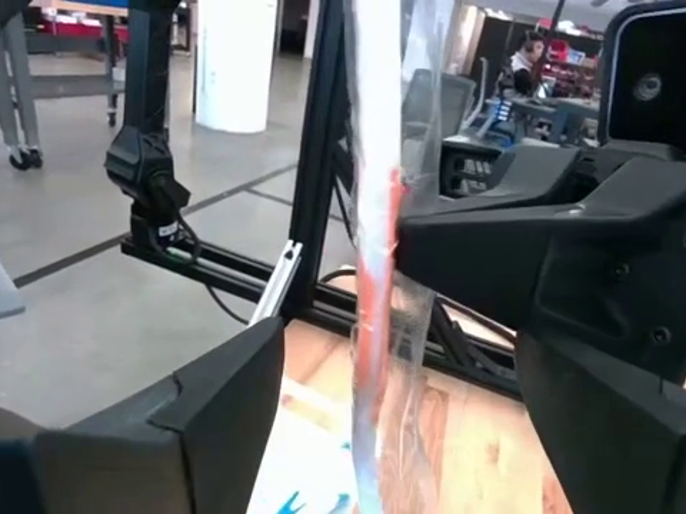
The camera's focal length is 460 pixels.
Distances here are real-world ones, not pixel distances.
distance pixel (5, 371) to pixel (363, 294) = 177.4 centimeters.
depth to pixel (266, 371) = 9.2 centimeters.
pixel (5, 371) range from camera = 147.1 centimeters.
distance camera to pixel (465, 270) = 10.4 centimeters.
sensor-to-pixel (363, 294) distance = 9.4 centimeters.
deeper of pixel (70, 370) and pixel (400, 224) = Pixel (70, 370).
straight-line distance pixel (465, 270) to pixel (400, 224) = 1.9 centimeters.
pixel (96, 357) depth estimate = 159.6 centimeters.
